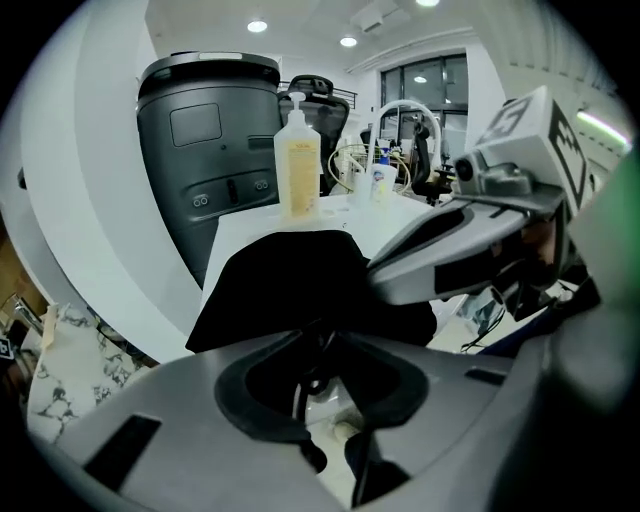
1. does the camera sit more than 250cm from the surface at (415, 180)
No
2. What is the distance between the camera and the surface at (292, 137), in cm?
About 26.6cm
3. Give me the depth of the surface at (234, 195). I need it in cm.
About 48.2cm
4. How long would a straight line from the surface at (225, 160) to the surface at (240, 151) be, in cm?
About 6.1cm
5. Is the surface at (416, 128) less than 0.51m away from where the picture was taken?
No
